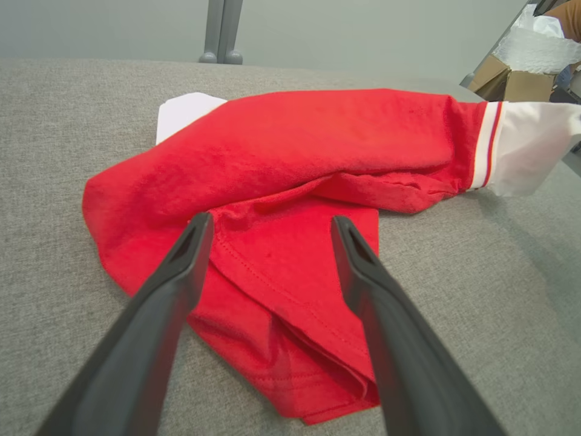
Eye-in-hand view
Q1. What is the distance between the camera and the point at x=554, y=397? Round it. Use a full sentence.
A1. The range from the camera to the point at x=554, y=397 is 20 cm.

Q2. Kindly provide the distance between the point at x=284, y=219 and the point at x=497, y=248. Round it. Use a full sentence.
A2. As the crow flies, the point at x=284, y=219 to the point at x=497, y=248 is 19 cm.

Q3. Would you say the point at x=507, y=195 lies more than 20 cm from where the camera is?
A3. Yes

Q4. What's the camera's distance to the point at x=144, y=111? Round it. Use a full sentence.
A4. Measured from the camera, the point at x=144, y=111 is 23 cm away.

